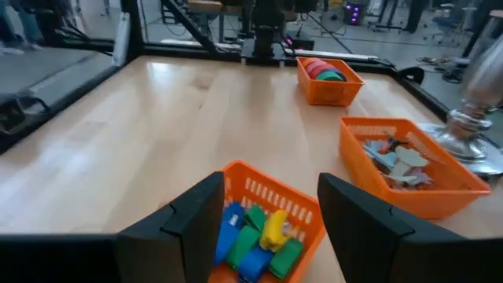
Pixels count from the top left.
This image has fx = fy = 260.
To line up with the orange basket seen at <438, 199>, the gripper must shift right.
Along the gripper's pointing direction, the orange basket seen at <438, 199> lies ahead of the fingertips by 4.9 inches.
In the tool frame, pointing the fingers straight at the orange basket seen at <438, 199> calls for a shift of 7.1 inches to the right and 3.5 inches down.
